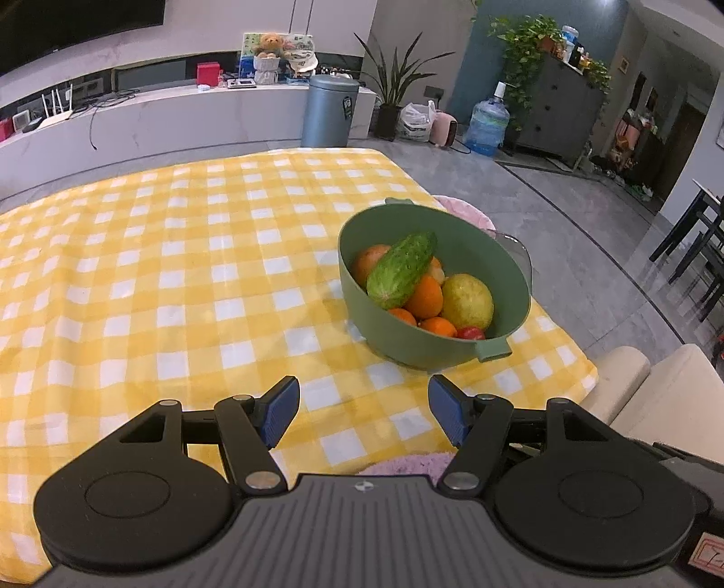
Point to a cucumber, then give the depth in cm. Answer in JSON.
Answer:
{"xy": [401, 269], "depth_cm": 24.4}

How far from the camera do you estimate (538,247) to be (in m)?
1.388

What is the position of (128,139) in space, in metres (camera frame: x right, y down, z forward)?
(-1.101, -0.772, 1.170)

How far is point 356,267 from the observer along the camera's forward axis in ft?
1.111

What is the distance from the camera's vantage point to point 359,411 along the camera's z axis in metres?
0.274

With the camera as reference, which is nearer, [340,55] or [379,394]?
[379,394]

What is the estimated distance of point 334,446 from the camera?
0.818 feet

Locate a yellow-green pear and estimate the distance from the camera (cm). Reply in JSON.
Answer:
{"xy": [467, 301], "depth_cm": 31.5}

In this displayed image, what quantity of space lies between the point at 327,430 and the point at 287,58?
185.2 cm

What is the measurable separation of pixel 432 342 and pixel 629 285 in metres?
1.802

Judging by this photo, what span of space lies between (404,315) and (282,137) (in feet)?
5.214

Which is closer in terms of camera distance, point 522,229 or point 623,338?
point 623,338

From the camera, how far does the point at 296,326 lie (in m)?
0.324

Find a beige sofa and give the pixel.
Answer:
(652, 398)

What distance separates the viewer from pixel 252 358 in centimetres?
29.1

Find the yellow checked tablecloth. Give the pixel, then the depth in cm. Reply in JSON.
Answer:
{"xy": [181, 272], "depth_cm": 34.2}

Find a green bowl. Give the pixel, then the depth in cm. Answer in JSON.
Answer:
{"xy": [457, 351], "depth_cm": 25.8}

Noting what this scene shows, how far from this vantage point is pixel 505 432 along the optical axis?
79 millimetres

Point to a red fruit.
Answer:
(471,334)

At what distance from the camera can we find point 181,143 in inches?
52.60

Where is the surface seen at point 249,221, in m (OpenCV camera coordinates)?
(-0.152, -0.110, 0.427)

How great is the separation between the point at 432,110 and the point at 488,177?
1.840ft
